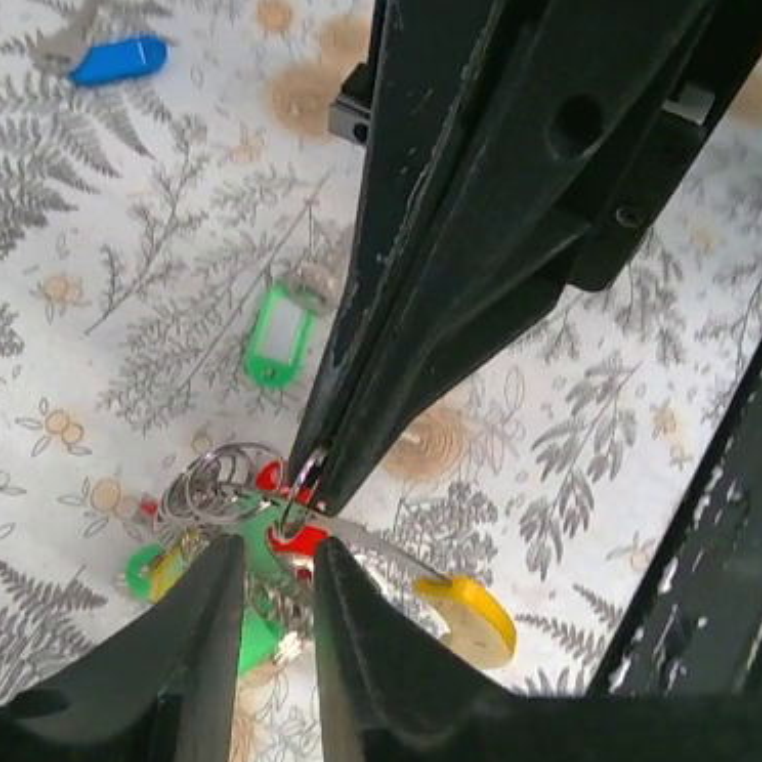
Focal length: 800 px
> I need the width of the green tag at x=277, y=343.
My estimate is 24 mm.
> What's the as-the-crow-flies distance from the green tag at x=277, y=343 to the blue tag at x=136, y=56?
About 158 mm apart.
